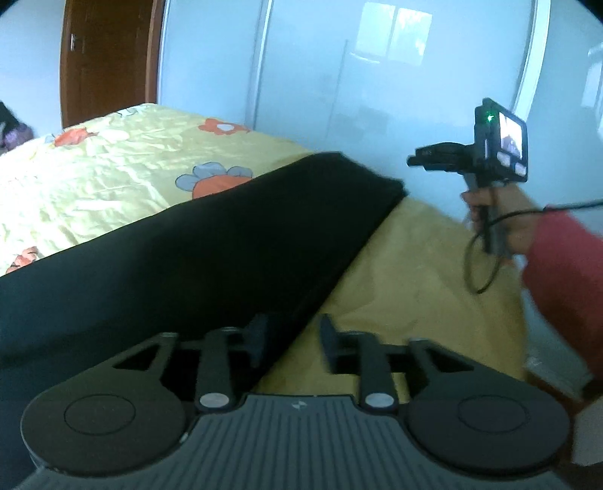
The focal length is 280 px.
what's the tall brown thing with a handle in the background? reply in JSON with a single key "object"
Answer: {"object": "door"}
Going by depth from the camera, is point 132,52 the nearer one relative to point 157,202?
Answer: No
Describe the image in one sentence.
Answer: A wrist or gripper camera looks across a bed with a yellow floral cover and a dark garment laid over it, while a hand at the right holds up another black handheld device with a lit screen and a cable.
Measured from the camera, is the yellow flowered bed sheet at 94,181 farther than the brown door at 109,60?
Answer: No
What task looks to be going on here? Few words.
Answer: Probably folding or laying out clothing
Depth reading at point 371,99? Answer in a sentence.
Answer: From the viewpoint of this photo, point 371,99 is 58.6 cm away.
